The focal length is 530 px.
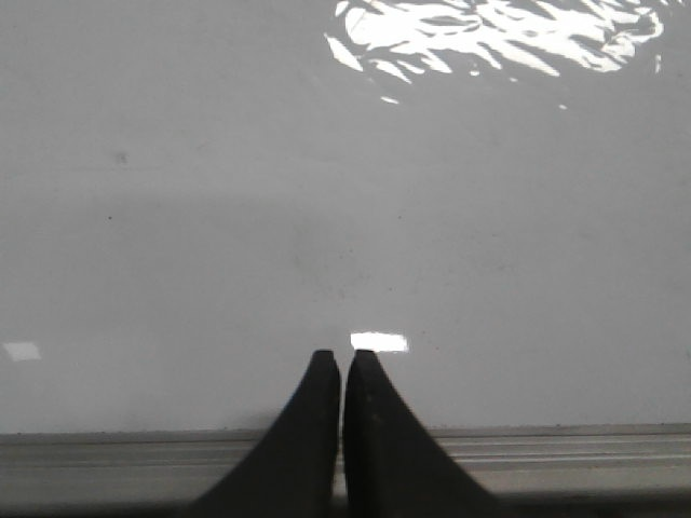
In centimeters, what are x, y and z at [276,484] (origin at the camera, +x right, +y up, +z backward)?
(-0.9, -3.1, -6.7)

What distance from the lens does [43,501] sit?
0.140 m

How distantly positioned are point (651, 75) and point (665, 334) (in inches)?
3.23

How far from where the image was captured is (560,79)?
172mm

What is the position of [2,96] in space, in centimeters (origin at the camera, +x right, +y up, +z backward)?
(-10.3, 4.2, -16.0)

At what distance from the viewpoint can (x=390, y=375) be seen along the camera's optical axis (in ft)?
0.513

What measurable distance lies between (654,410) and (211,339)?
0.435 feet

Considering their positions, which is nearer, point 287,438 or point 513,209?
point 287,438

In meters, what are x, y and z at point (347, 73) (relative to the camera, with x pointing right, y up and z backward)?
(0.000, 0.052, -0.169)

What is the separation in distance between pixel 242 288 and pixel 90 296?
0.141ft

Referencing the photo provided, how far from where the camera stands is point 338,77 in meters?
0.168

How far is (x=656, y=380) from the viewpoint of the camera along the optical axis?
16.1cm

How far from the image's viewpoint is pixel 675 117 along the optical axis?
6.74 inches

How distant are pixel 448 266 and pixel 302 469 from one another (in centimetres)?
10.2

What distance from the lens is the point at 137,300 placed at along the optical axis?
0.507 ft

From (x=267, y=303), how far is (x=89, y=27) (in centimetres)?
10.1

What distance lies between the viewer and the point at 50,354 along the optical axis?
150 millimetres

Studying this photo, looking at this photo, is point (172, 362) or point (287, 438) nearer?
point (287, 438)

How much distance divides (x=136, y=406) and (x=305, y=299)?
5.5 centimetres

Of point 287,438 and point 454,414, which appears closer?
point 287,438

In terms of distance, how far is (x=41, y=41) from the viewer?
0.537 feet
